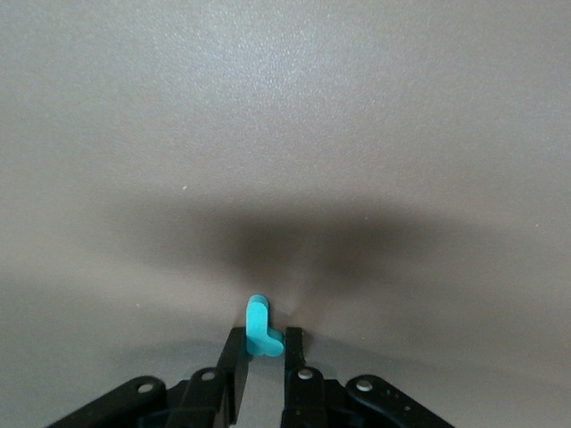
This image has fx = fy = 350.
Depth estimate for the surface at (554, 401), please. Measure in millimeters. 165mm
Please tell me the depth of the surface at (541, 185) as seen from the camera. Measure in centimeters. 14.2cm
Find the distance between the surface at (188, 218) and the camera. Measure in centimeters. 14.4cm
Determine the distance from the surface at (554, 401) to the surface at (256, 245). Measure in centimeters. 16.1cm
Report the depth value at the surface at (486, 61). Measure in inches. 5.2in
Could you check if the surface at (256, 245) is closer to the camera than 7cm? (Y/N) N
